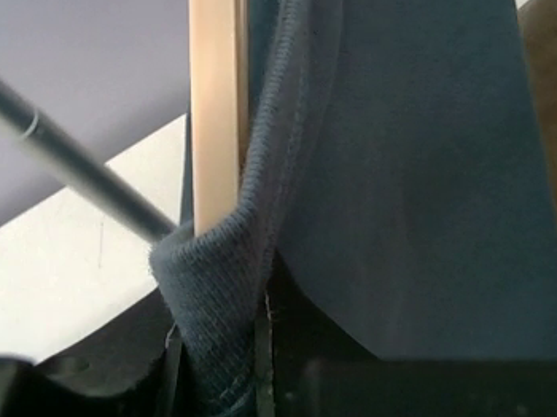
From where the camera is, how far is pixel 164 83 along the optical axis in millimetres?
580

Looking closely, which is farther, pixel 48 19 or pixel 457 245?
pixel 48 19

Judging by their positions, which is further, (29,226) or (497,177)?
(29,226)

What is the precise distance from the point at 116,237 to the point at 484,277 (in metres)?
0.43

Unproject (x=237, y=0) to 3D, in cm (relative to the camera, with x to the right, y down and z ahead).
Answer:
(-0.6, -3.0, 8.8)

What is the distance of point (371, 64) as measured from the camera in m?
0.16

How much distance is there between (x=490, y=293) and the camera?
195 mm

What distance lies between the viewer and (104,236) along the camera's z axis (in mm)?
575

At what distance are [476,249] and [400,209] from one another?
1.19 inches

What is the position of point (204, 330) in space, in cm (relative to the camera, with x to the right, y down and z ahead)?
(-1.0, 1.7, 8.9)

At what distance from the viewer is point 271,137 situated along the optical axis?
9.8cm

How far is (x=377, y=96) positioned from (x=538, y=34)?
0.18 m

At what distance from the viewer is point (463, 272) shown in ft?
0.63

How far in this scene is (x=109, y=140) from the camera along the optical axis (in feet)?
2.00

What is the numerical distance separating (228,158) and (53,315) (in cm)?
51.9

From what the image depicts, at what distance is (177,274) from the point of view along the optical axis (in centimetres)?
8.6

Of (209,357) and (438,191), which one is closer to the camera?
(209,357)

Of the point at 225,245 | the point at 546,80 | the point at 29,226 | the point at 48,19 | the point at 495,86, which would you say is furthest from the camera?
the point at 29,226

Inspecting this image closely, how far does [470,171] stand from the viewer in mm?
185

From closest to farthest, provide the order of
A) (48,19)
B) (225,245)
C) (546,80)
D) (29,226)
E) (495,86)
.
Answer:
(225,245) → (495,86) → (546,80) → (48,19) → (29,226)

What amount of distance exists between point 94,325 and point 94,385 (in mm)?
503

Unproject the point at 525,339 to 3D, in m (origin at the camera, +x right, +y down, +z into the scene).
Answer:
(0.078, 0.041, 0.199)

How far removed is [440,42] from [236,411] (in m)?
0.12
